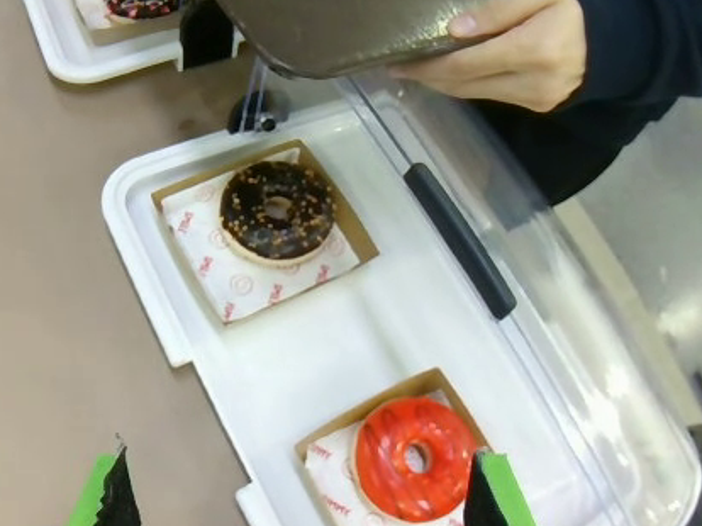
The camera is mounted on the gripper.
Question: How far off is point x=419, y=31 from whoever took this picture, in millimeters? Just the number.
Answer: 354

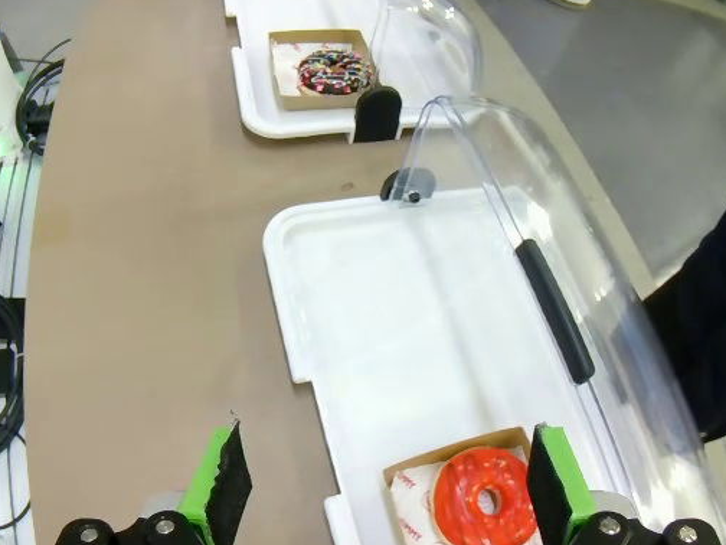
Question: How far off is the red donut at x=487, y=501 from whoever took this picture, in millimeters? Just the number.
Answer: 391

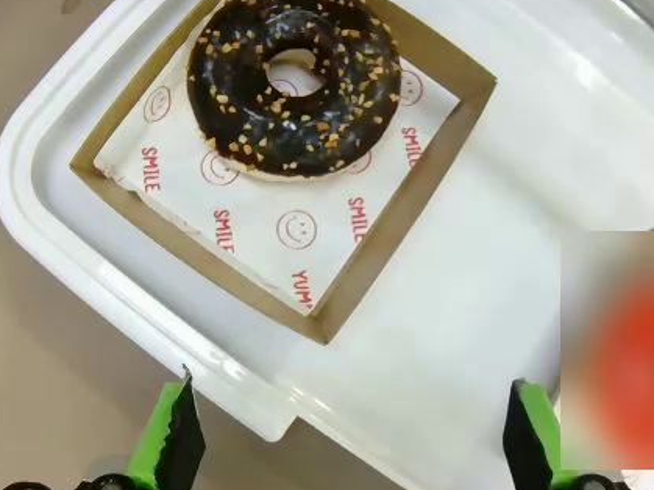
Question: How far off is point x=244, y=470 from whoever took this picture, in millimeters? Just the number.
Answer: 237

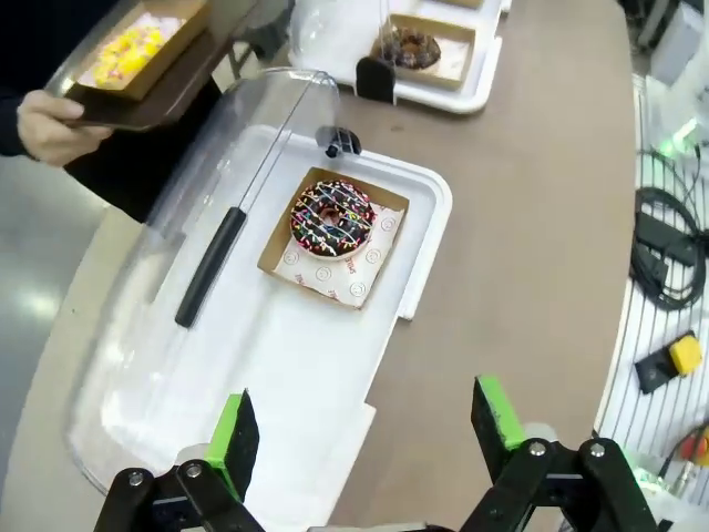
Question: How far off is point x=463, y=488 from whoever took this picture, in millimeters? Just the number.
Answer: 381

